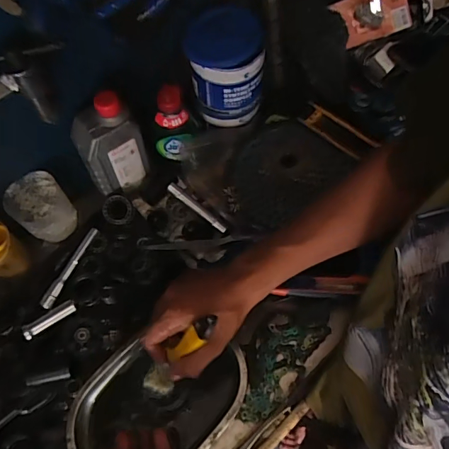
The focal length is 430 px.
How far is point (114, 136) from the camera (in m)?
0.562
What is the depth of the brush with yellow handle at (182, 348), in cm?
47.8
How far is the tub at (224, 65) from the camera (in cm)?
60.1
